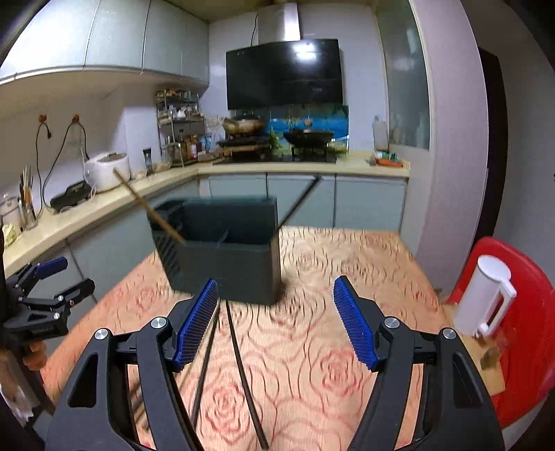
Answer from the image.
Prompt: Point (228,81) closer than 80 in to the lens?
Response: Yes

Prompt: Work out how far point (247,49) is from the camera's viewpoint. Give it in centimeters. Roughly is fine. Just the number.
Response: 116

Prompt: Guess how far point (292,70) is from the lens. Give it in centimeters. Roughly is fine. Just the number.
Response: 118

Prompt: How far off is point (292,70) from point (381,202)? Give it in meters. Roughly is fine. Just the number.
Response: 1.05

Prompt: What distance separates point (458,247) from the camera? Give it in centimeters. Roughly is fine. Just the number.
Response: 71

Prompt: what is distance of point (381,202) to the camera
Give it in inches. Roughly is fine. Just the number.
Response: 39

